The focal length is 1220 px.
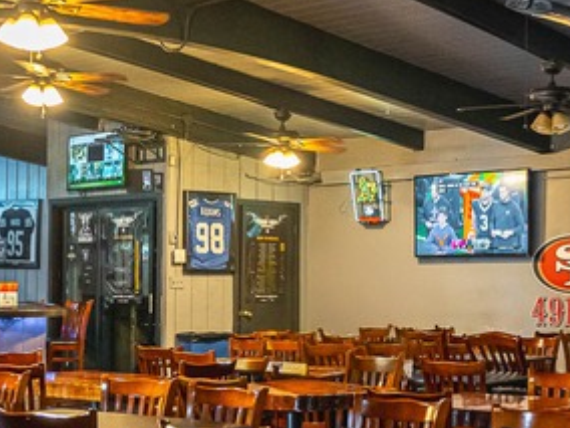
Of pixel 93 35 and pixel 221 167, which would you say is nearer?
pixel 93 35

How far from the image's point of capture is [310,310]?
14.7m

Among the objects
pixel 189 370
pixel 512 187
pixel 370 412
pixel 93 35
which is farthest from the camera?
pixel 512 187

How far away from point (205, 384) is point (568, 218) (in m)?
7.15

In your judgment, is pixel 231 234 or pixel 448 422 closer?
pixel 448 422

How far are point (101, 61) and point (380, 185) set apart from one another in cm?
340

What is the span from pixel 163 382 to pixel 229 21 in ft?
13.8

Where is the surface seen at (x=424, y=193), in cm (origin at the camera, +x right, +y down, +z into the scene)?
(153, -22, 1332)

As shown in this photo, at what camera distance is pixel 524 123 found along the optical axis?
12182mm

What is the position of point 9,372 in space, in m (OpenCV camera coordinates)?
(-1.49, 0.86, 6.72)

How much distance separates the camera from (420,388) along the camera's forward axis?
9.04 m

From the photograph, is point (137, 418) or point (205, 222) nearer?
point (137, 418)

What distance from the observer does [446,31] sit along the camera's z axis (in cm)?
995

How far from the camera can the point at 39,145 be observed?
17486 millimetres

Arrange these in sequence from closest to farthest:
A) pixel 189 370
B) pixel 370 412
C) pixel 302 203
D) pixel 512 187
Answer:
1. pixel 370 412
2. pixel 189 370
3. pixel 512 187
4. pixel 302 203

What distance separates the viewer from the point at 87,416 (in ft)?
14.7

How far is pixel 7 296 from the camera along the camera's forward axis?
1147cm

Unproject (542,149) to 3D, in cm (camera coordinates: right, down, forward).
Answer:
(262, -65, 1234)

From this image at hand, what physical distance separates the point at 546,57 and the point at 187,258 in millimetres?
5676

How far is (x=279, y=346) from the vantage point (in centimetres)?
990

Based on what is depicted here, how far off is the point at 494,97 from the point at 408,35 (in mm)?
2131

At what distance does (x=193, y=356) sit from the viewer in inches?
317

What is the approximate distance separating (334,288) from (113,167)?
114 inches
